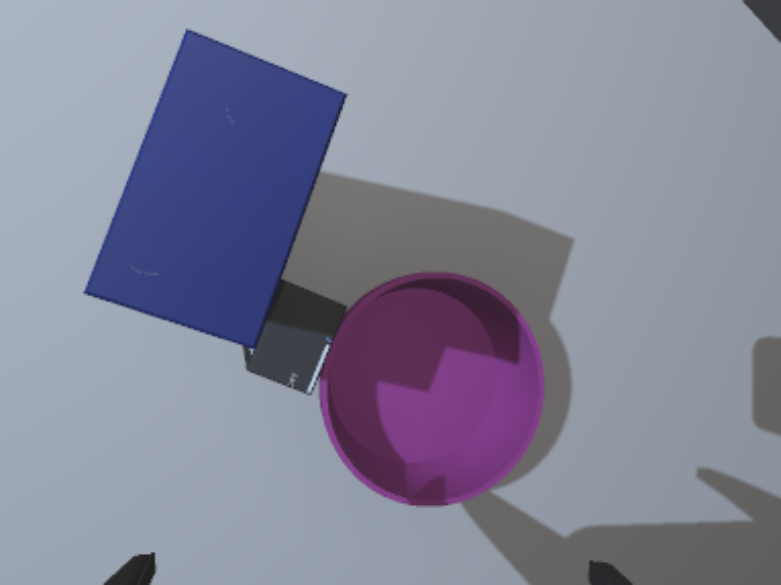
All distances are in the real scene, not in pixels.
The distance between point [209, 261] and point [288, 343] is 8cm.
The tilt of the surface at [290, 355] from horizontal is 0°.
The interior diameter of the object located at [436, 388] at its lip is 9cm.
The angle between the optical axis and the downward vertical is 15°.
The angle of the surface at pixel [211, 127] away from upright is 90°.
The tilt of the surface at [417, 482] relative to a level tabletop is 79°.
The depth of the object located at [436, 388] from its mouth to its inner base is 3cm.
